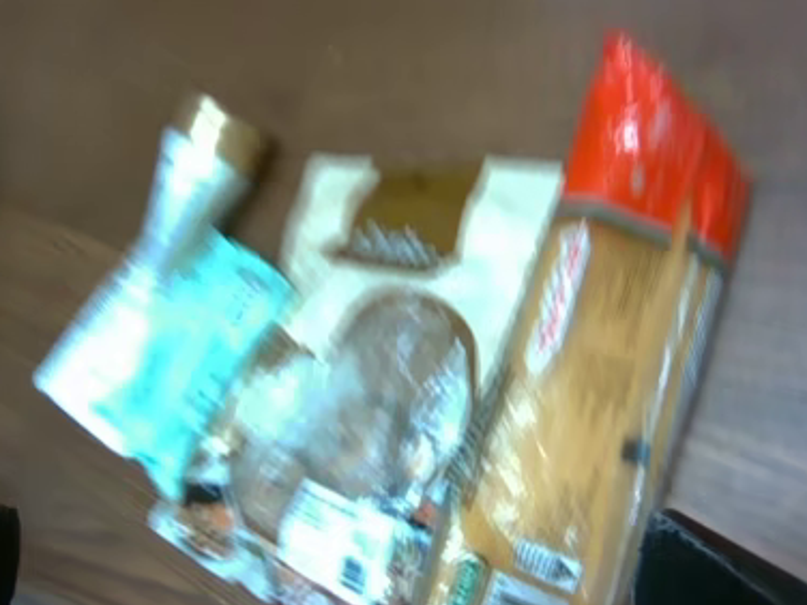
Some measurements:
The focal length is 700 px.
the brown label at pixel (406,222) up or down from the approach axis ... down
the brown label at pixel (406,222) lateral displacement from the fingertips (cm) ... 3.9 right
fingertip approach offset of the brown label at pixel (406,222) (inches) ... 9.8
